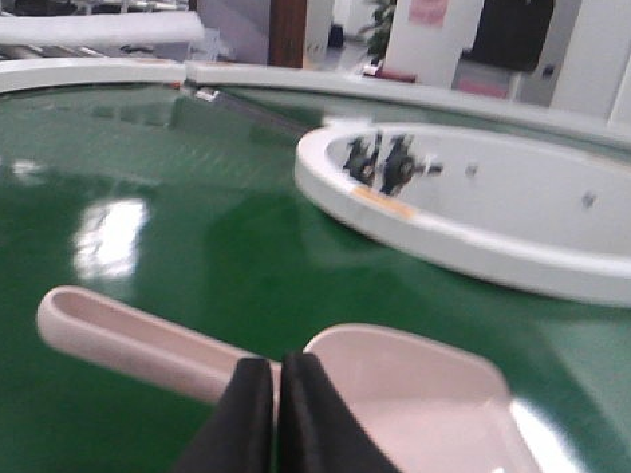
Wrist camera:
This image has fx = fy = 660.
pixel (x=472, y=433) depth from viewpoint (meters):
0.417
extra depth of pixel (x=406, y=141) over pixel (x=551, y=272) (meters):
0.494
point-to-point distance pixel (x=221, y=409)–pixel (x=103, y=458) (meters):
0.278
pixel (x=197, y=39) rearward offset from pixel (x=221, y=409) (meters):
1.757
